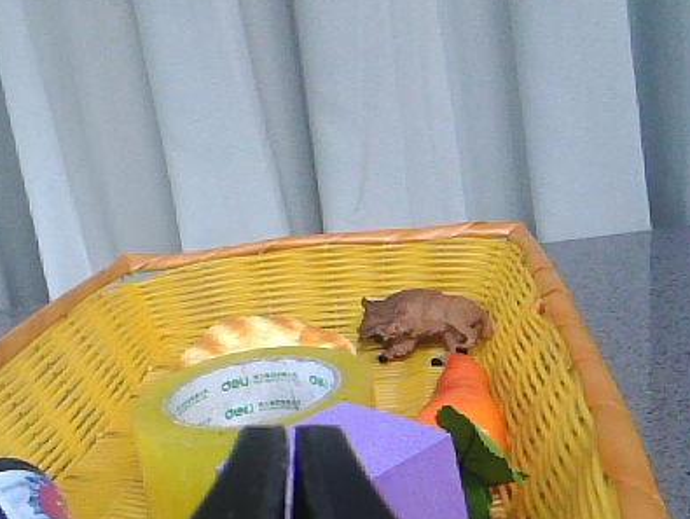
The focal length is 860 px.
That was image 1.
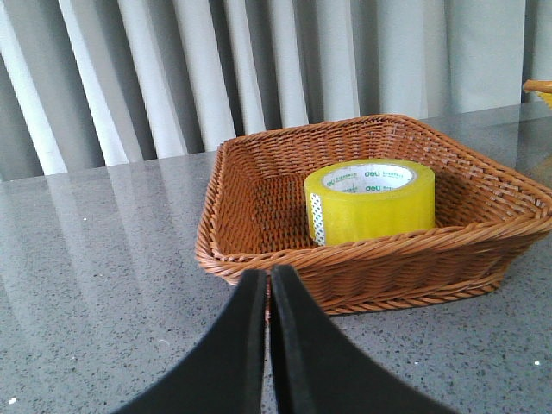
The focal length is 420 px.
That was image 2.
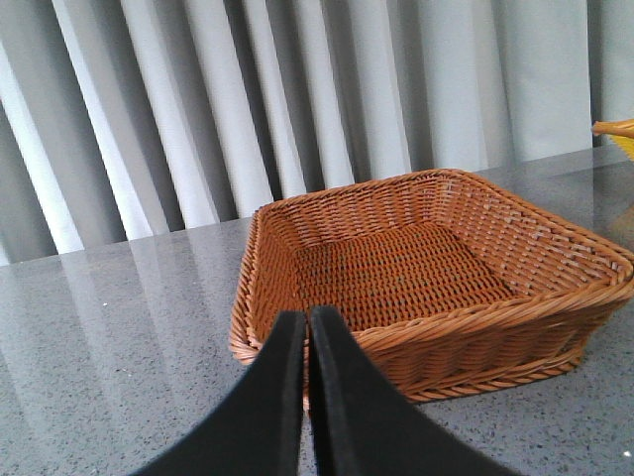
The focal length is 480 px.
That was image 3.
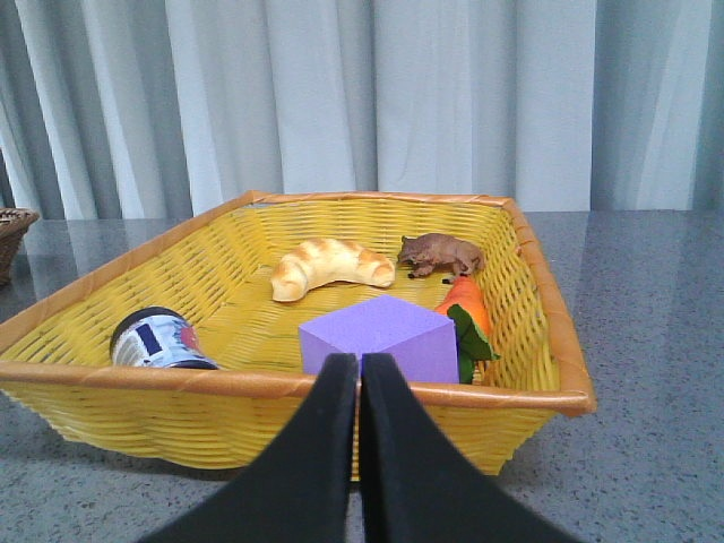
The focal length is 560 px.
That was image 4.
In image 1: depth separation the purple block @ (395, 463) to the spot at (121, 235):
21 inches.
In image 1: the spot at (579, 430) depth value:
12 inches.
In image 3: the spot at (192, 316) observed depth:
18 inches.
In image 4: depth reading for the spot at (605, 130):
29 inches.
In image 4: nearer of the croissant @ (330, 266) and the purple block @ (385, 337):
The purple block.
